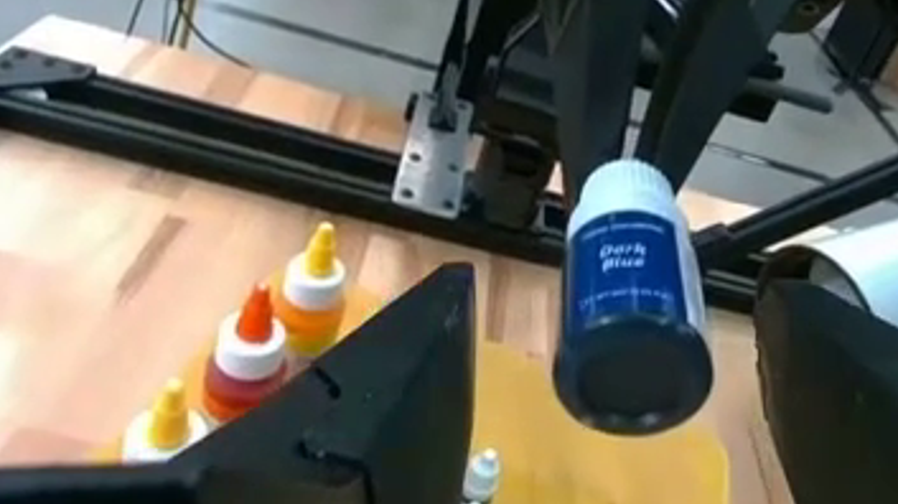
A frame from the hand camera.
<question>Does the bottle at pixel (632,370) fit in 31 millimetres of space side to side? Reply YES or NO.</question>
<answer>YES</answer>
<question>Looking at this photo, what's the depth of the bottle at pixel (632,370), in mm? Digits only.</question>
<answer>93</answer>
